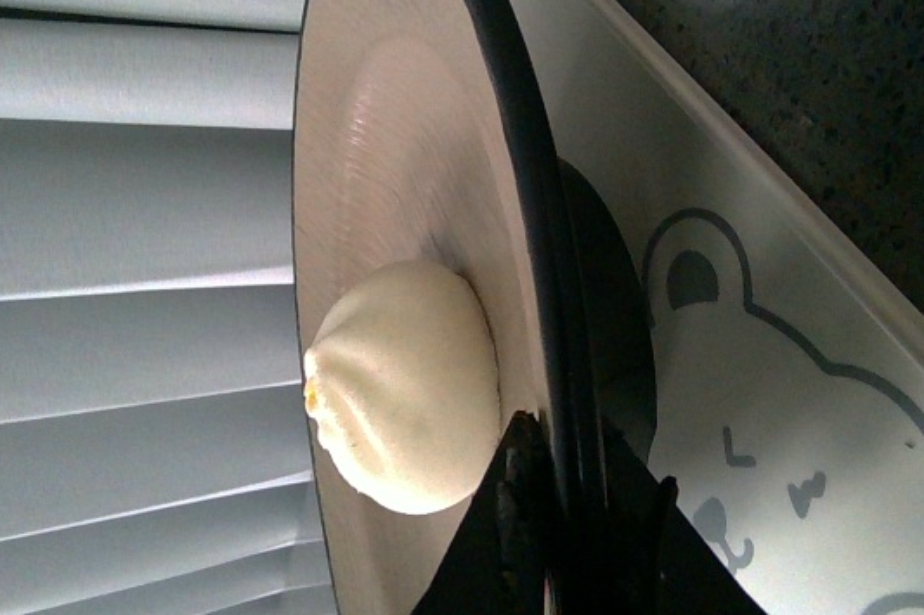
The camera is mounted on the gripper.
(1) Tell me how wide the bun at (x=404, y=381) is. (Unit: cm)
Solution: Around 4.5 cm, I'd say.
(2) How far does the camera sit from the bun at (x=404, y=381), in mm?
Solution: 147 mm.
